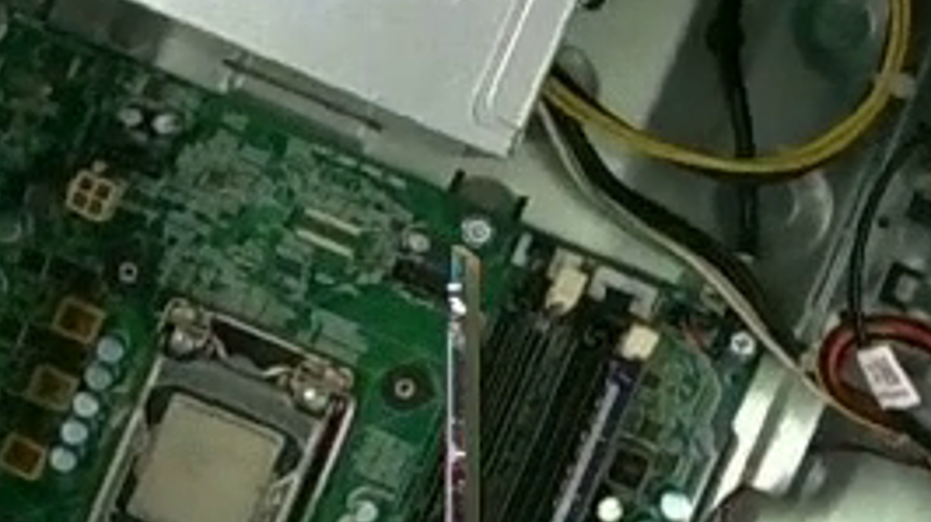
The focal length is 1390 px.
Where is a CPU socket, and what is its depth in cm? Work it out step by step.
Pixel: (236, 422)
Endpoints: (127, 425), (314, 495)
Size in the image = sqrt((314 - 127)**2 + (495 - 425)**2) = 200 px
Physical size ~ 4.9 cm
Distance from the camera = focal length * physical size / size in the image = 1390 * 4.9 / 200 = 34.1 cm
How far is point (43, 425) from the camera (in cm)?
34.7
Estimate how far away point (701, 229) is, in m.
0.350
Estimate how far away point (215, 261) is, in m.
0.348
